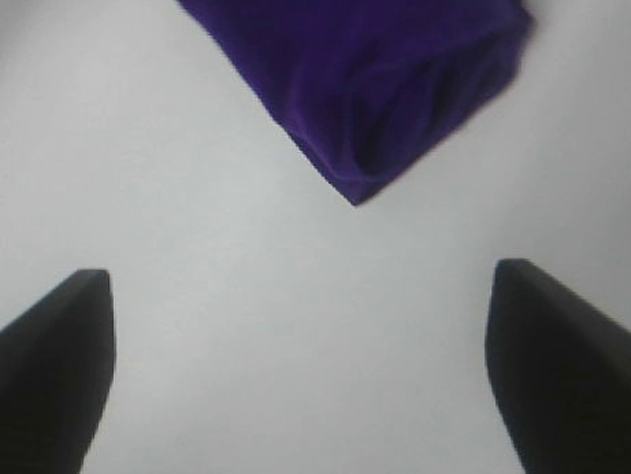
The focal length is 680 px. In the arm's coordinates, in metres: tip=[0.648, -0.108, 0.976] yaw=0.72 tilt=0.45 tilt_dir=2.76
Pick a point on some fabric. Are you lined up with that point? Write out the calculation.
Fabric: at (367, 17)
Going straight down, the gripper lands at: (384, 215)
Offset right in the picture ≈ -0.006 m
Offset up in the picture ≈ 0.099 m
Picture right, in the arm's axes = (cos(yaw), sin(yaw)) = (cos(0.72), sin(0.72)) = (0.752, 0.659)
Picture up, in the arm's axes = (-sin(yaw), cos(yaw)) = (-0.659, 0.752)
Move = offset right × picture right + offset up × picture up = -0.006 × (0.752, 0.659) + 0.099 × (-0.659, 0.752) = (-0.070, 0.070) m
Target = tip + move = (0.648, -0.108) + (-0.070, 0.070) = (0.578, -0.038) m
Distance to move = √((-0.070)² + 0.070²) = 0.099 m
Lined up (within 0.02 m)? 0.099 ≥ 0.02, so no
